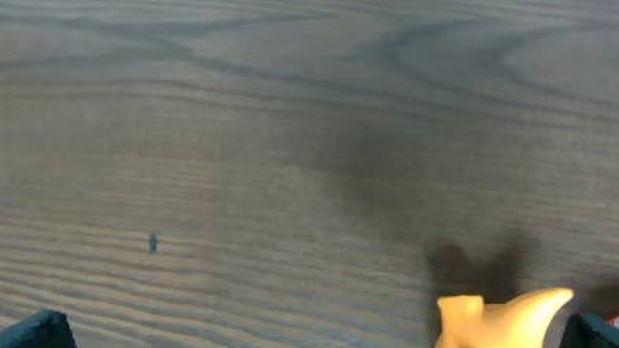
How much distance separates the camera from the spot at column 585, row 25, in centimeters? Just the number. 40.8
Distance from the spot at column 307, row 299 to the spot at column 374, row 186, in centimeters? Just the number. 9.6
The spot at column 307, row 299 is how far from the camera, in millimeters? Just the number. 361
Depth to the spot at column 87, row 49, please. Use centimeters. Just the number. 47.0
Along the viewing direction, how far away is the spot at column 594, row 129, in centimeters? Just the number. 37.6
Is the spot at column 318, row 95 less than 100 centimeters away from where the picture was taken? yes
